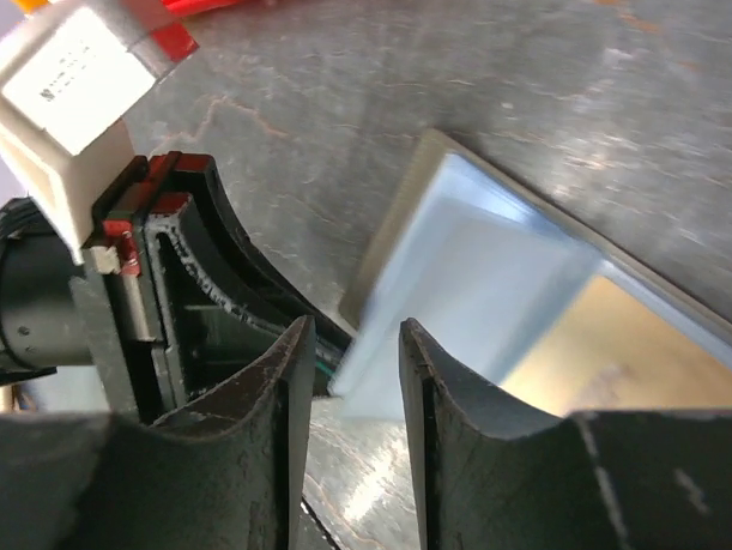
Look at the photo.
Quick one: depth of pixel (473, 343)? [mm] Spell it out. one hundred ninety millimetres
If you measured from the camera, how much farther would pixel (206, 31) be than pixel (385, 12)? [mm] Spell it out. ninety-two millimetres
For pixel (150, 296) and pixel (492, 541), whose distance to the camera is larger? pixel (150, 296)
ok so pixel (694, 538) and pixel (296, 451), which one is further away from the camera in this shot pixel (296, 451)
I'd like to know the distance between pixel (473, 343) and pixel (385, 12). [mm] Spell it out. one hundred fifty-two millimetres
